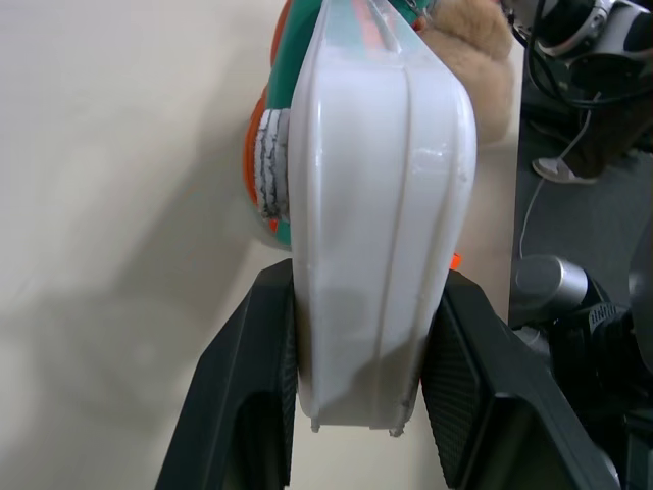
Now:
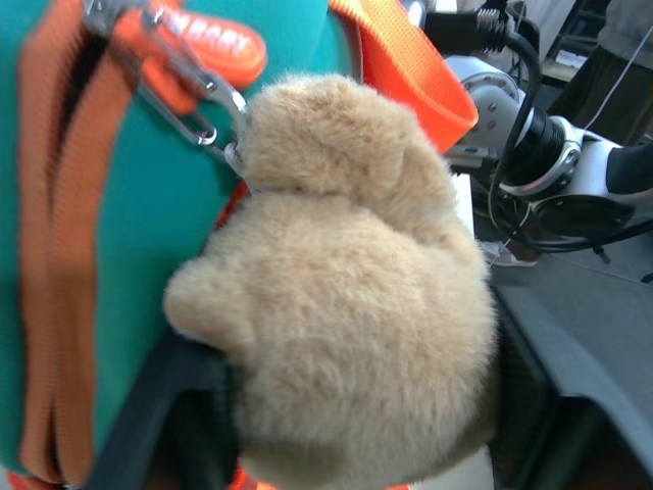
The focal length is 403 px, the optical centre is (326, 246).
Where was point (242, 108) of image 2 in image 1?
out of view
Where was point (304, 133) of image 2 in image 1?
out of view
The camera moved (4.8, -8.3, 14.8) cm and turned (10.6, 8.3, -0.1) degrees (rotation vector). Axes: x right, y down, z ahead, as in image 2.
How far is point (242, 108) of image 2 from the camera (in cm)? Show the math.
In image 1: out of view, so can't triangulate
Depth ~ 7.3 cm
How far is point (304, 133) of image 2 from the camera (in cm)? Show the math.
In image 1: out of view, so can't triangulate
Depth ~ 7.0 cm
